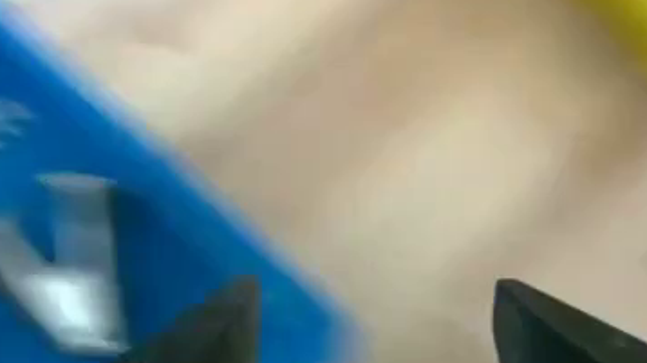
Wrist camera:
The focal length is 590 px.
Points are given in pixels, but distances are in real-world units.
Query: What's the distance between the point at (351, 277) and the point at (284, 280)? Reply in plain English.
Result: In the real scene, the point at (351, 277) and the point at (284, 280) are separated by 5.7 centimetres, point to point.
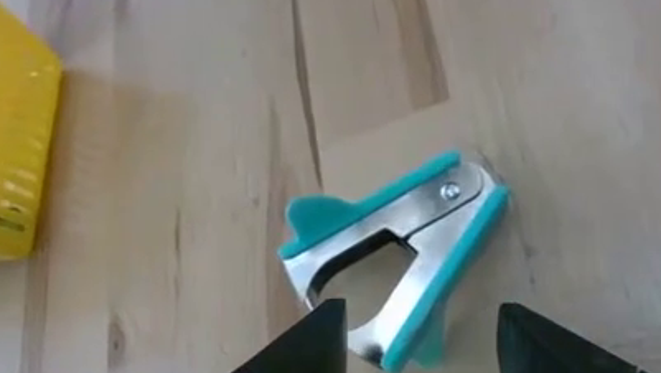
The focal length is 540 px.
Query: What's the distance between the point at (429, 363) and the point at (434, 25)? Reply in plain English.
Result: In the real scene, the point at (429, 363) and the point at (434, 25) are separated by 10.3 centimetres, point to point.
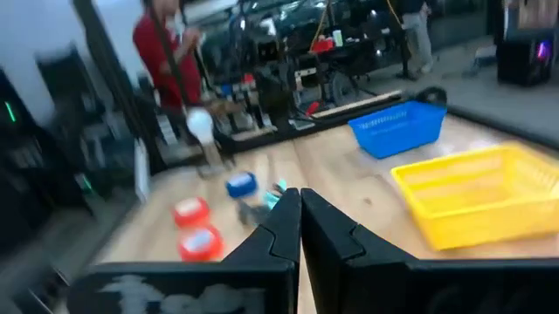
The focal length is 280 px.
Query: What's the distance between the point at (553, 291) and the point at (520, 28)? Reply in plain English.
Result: In the real scene, the point at (553, 291) and the point at (520, 28) are separated by 341.4 centimetres, point to point.
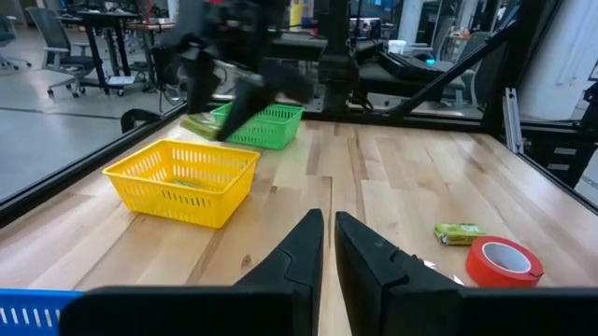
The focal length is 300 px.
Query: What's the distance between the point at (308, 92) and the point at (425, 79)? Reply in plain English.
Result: In the real scene, the point at (308, 92) and the point at (425, 79) are separated by 66.1 centimetres, point to point.
